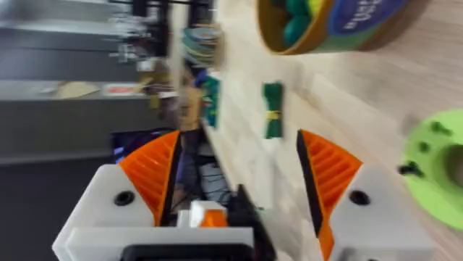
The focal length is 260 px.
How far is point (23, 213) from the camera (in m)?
2.328
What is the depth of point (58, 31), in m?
4.115
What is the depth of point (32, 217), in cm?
230.7
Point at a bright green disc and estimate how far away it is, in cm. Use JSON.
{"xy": [435, 141], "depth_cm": 20.6}
